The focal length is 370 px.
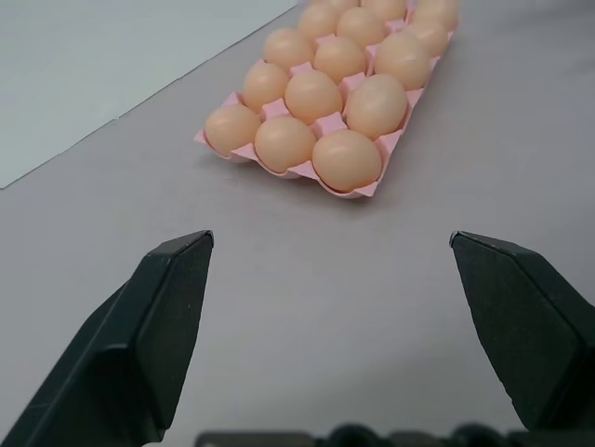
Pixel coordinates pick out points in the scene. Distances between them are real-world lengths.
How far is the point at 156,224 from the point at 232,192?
0.183 ft

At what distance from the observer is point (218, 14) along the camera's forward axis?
41.8 cm

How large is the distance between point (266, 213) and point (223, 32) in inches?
10.13

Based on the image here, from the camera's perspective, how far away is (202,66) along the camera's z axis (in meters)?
0.359

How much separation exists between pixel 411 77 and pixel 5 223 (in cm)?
30.9

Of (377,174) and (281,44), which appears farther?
(281,44)

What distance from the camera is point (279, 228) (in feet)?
0.770

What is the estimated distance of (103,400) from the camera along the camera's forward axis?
0.197ft

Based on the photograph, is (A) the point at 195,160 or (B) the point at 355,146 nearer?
(B) the point at 355,146

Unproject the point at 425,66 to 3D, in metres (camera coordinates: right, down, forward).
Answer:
(0.089, -0.111, 0.255)

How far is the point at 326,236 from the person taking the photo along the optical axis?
22.7 cm

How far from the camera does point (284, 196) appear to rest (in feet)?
0.827

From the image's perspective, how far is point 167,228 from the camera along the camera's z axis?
243mm

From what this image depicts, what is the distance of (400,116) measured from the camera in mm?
240

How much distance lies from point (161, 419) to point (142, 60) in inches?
15.55

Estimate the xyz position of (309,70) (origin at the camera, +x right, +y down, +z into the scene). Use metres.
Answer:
(0.008, -0.111, 0.262)

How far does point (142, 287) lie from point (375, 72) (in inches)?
10.65

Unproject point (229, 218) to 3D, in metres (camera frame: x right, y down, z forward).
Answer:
(-0.046, -0.005, 0.244)

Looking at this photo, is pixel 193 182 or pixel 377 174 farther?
pixel 193 182

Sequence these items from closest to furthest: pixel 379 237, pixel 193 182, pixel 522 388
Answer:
pixel 522 388 < pixel 379 237 < pixel 193 182

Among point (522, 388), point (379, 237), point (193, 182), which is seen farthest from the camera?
point (193, 182)

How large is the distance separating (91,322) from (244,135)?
0.656ft

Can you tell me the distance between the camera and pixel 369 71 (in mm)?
285
